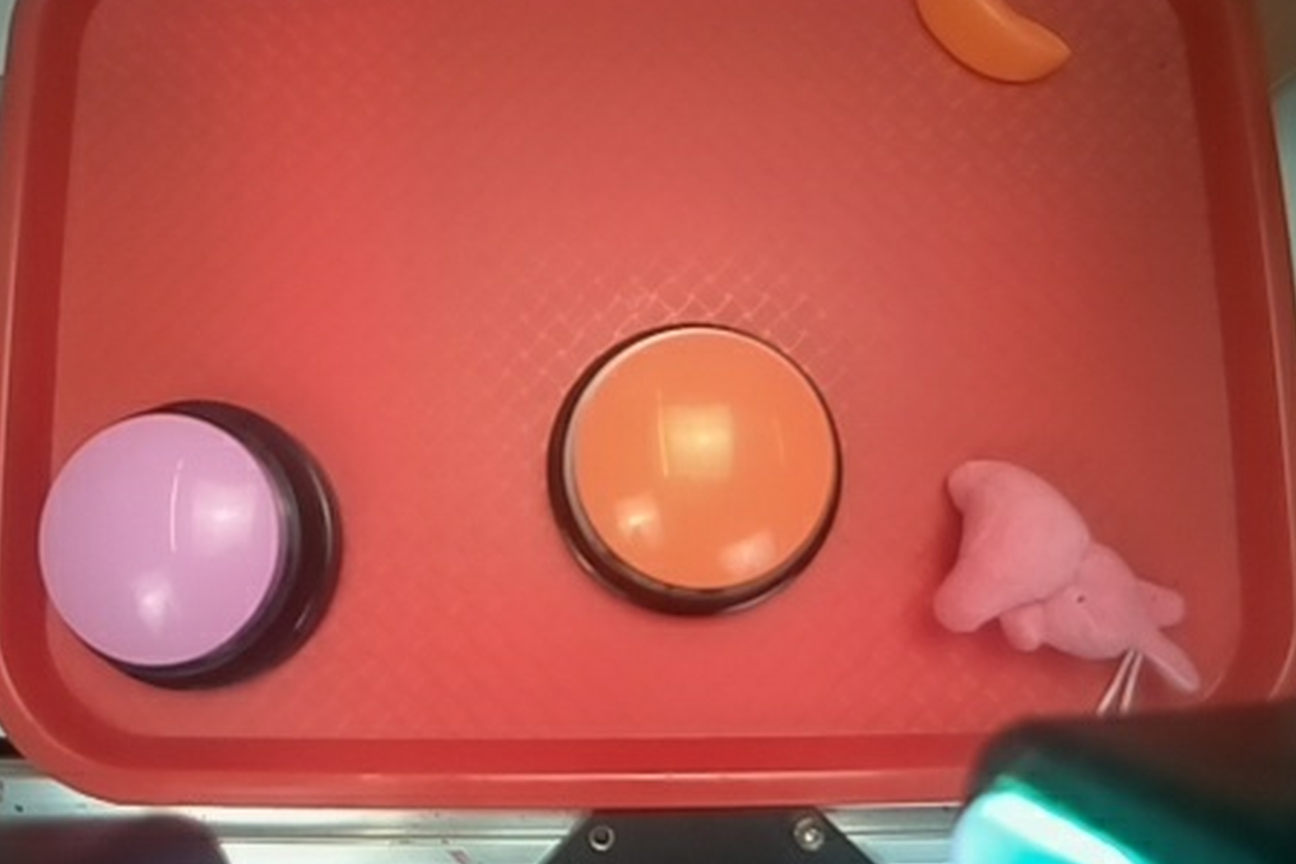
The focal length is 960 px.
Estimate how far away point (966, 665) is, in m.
0.295
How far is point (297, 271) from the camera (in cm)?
30.3
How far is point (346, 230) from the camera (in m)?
0.304
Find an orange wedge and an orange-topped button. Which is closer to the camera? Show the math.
Orange wedge: at (990, 10), depth: about 30.3 cm
Orange-topped button: at (697, 465), depth: about 26.3 cm
Depths: 26.3 < 30.3
Answer: orange-topped button
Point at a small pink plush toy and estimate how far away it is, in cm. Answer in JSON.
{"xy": [1051, 572], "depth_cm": 28.1}
